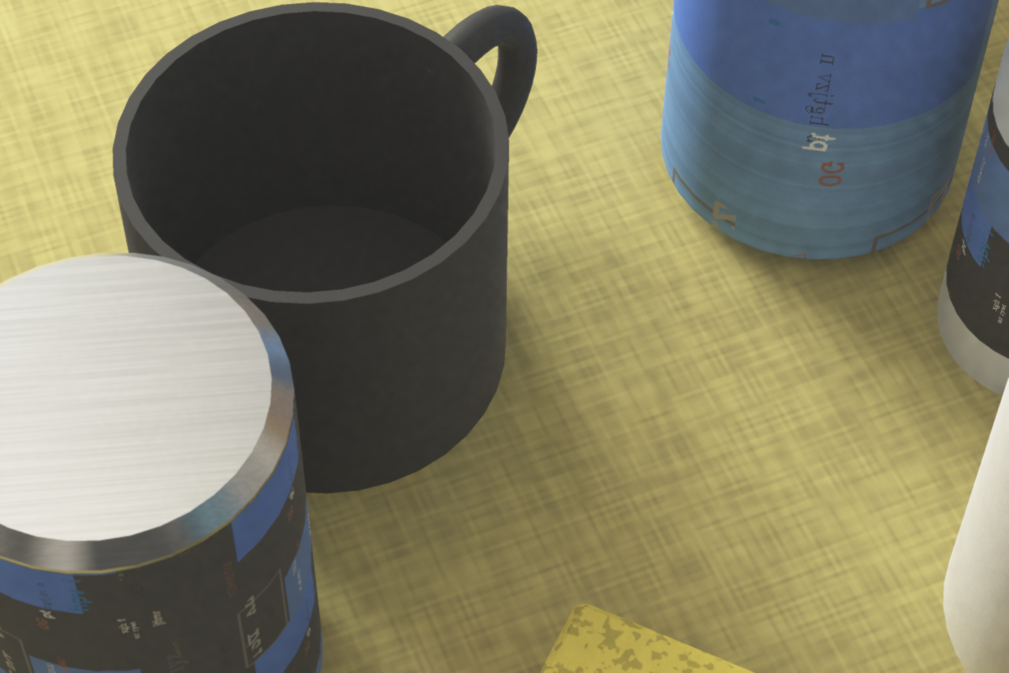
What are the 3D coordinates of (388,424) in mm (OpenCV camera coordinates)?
(-27, 20, 540)

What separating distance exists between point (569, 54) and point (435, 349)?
14.6cm

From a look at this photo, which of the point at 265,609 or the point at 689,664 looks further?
the point at 689,664

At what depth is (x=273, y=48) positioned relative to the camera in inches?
21.83

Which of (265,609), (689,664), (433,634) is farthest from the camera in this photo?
(433,634)

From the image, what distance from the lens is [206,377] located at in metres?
0.443

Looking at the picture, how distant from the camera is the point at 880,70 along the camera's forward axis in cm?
53.7

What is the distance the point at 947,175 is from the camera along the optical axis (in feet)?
1.947

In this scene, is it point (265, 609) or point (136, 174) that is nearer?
point (265, 609)

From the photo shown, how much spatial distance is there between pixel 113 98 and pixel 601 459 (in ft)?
0.573

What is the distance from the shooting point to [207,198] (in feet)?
1.909

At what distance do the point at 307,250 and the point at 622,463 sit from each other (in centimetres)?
10.1

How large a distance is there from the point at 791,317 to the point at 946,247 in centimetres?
4.8

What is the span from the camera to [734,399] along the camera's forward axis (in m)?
0.575

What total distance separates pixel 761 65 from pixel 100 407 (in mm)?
189

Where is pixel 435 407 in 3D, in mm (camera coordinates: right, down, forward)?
(-16, 17, 546)

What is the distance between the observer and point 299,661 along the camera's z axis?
49.8 cm

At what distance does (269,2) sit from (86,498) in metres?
0.259

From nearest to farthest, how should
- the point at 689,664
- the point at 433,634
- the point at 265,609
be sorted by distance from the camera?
the point at 265,609 < the point at 689,664 < the point at 433,634

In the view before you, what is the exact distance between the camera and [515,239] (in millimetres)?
604

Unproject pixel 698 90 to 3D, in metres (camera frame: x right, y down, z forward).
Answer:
(0.048, -0.061, 0.570)

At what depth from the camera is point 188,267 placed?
0.461m
